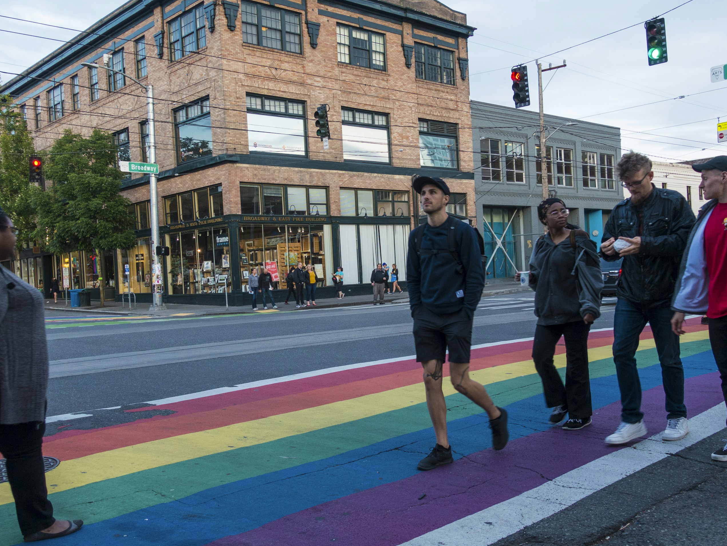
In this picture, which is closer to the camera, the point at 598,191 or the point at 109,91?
the point at 109,91

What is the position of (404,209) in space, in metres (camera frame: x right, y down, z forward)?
(2.06, -3.20, 35.06)

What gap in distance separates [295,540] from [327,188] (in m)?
29.1

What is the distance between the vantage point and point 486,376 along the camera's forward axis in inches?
314

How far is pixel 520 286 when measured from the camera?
34.7 meters

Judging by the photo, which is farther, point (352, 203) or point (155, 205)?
point (352, 203)

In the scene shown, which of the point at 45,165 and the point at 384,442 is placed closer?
the point at 384,442

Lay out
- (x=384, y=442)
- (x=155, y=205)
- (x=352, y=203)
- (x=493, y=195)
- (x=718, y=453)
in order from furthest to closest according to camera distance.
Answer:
(x=493, y=195) > (x=352, y=203) > (x=155, y=205) > (x=384, y=442) > (x=718, y=453)

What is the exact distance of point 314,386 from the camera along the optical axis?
7877mm

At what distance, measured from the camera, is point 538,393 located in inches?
274

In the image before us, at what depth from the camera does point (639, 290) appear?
4.88m

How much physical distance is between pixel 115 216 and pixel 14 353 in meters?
30.8

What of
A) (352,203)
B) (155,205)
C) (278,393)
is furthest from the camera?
(352,203)

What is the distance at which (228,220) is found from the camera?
2873 centimetres

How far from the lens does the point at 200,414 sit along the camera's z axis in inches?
260

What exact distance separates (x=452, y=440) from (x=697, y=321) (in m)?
9.26

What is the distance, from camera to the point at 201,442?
18.0ft

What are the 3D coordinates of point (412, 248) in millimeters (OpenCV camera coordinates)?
(343, -174, 4868)

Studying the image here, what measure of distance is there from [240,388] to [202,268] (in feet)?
77.7

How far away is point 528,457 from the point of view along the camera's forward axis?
15.6 feet

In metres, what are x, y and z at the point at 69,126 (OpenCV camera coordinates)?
(-16.72, -8.32, 39.31)

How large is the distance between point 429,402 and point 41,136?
4418 centimetres

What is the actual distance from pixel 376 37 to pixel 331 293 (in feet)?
42.8
